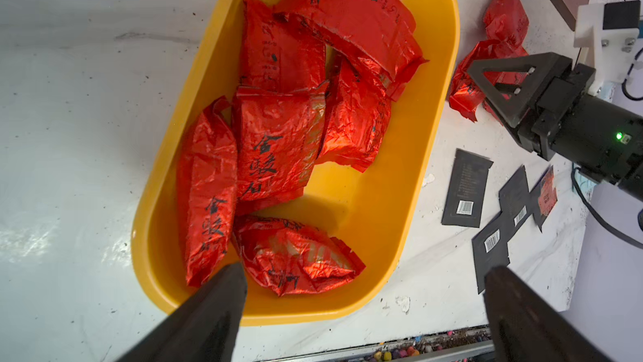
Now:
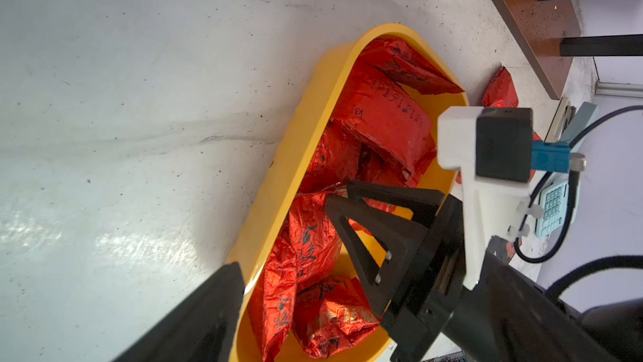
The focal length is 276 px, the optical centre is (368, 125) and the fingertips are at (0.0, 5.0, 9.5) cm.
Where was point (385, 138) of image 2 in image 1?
[353, 32]
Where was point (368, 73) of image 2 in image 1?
out of view
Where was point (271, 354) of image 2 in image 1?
[198, 275]
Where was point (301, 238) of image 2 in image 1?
[258, 145]
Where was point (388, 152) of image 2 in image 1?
[359, 49]
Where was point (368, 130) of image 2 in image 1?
[329, 21]
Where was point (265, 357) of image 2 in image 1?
[190, 277]
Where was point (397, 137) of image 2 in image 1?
[369, 31]
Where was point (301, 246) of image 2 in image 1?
[258, 156]
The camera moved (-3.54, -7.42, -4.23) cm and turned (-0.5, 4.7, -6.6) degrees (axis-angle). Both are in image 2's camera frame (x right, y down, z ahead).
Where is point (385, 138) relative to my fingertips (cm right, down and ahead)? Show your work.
Match in image 1: (353, 32)
Lens distortion: small
With the camera's turn undone = (353, 32) rotated by (0.5, -4.7, 6.6) degrees = (341, 26)
Shift in y = 26 - 138 = -112 px
Pixels from centre = 26 - 125 = -99 px
Depth = (focal length * move down - pixels from centre * move ahead) / shift = (276 * (-7.42) - (-99) * (-4.23)) / (-112) = (-2047.92 - 418.77) / (-112) = -2466.69 / (-112) = 22.0 cm
Right of the camera = (x - centre x) * depth / focal length = (385 - 368) * 22.0 / 276 = 1.4 cm
Down from the camera = (y - centre y) * depth / focal length = (138 - 125) * 22.0 / 276 = 1.0 cm
From the fingertips = (right, down, depth) - fingertips = (1.4, 1.0, 22.0) - (0.0, 5.0, 9.5) = (1.4, -4.0, 12.5) cm
Would closing now pinch that exact spot? no
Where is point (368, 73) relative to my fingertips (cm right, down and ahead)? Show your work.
Match in image 1: out of view, so can't triangulate
Depth: about 22.8 cm
Right of the camera: about 0.0 cm
Down from the camera: about -4.0 cm
From the fingertips = (right, down, depth) - fingertips = (0.0, -4.0, 22.8) - (0.0, 5.0, 9.5) = (0.0, -9.0, 13.3) cm
Would closing now pinch that exact spot? no
